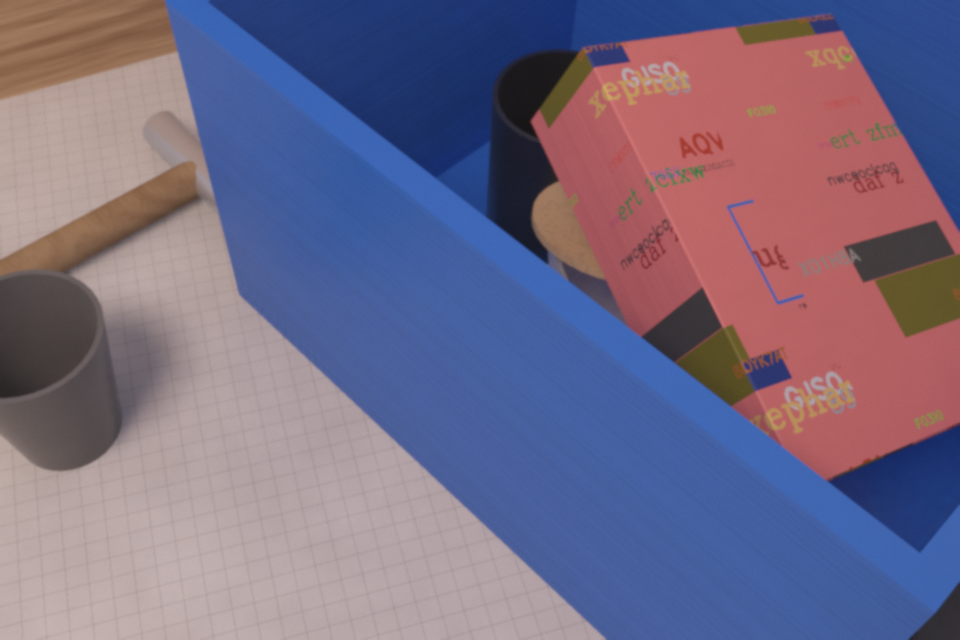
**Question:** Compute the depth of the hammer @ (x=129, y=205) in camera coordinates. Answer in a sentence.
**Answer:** It's roughly 67.0 centimeters from the lens.

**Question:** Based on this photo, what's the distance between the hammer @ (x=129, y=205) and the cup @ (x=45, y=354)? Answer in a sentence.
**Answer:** The distance is about 12.1 centimeters.

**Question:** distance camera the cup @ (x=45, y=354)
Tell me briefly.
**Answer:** Depth: 59.4 centimeters.

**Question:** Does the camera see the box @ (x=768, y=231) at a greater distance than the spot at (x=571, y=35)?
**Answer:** no

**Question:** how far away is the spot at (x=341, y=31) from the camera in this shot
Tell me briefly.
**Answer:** About 56.3 centimeters from the camera.

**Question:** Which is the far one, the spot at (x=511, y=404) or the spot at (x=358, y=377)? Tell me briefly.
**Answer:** the spot at (x=358, y=377)

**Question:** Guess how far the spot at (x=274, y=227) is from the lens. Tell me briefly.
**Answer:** Close to 54.9 centimeters.

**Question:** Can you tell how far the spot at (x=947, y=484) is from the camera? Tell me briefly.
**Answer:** Somewhere near 59.5 centimeters.

